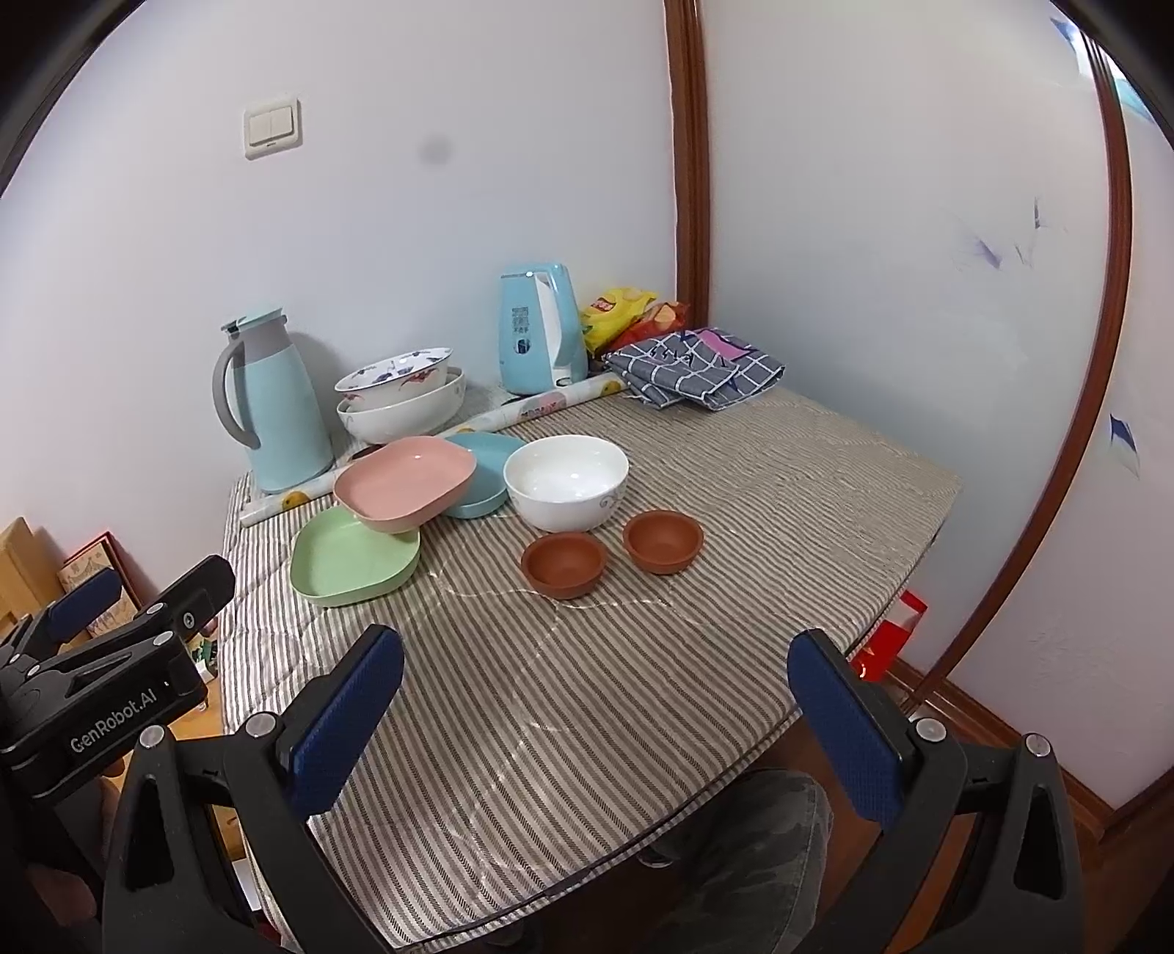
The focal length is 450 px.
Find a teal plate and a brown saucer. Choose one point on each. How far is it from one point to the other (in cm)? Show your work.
Teal plate: at (486, 492), depth ≈ 49.3 cm
Brown saucer: at (560, 564), depth ≈ 39.0 cm
Offset across the image ≈ 11.1 cm
Depth offset = 49.3 - 39.0 = 10.3 cm
Total distance = sqrt(offset across the image^2 + depth offset^2) = sqrt(11.1^2 + 10.3^2) = 15.1 cm
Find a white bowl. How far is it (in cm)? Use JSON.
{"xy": [564, 481], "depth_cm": 47.9}
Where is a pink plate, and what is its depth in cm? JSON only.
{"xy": [413, 478], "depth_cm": 46.6}
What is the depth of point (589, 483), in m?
0.473
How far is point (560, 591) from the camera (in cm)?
35.3
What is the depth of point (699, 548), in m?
0.378
